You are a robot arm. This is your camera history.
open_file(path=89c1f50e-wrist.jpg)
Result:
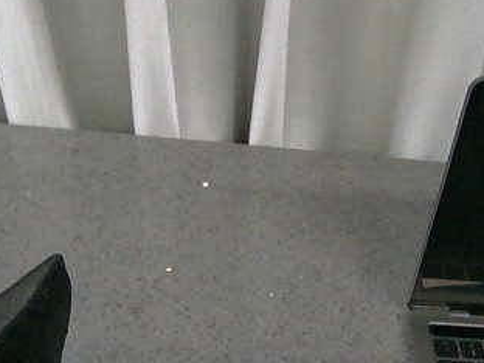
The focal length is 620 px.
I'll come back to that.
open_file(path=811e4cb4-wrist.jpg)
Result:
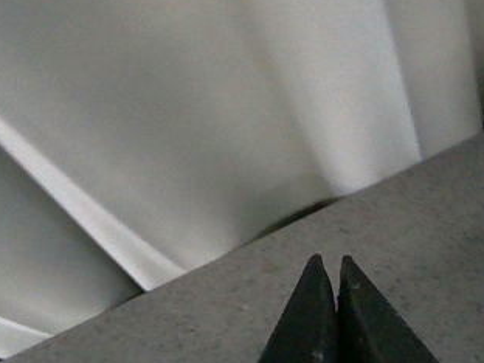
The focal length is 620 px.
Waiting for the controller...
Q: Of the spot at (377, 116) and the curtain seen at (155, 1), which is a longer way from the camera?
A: The spot at (377, 116)
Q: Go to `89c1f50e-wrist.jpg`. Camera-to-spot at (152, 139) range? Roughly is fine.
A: 68 cm
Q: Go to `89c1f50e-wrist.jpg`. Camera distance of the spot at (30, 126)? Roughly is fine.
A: 70 cm
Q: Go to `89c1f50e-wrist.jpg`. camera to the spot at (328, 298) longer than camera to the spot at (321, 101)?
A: No
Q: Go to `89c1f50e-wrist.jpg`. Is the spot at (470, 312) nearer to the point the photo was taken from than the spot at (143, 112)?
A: Yes
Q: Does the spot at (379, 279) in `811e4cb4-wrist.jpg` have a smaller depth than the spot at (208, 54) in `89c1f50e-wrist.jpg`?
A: Yes
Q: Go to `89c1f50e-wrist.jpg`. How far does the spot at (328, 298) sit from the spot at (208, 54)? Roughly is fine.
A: 27 cm
